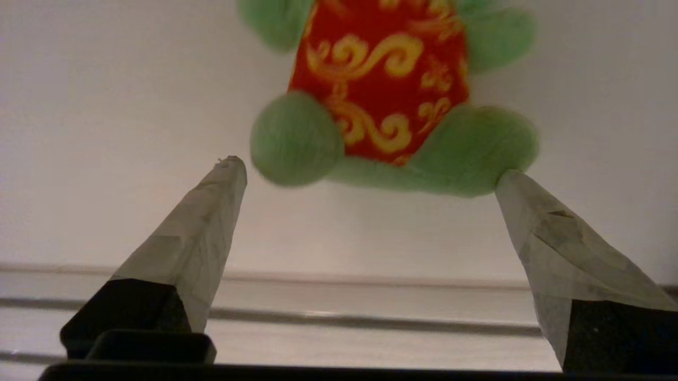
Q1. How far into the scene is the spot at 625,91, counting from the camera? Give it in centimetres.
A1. 16.1 centimetres

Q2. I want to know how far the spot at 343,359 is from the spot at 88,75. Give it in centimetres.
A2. 23.2 centimetres

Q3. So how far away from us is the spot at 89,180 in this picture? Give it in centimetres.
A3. 22.3 centimetres

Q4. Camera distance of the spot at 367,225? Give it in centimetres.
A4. 19.5 centimetres

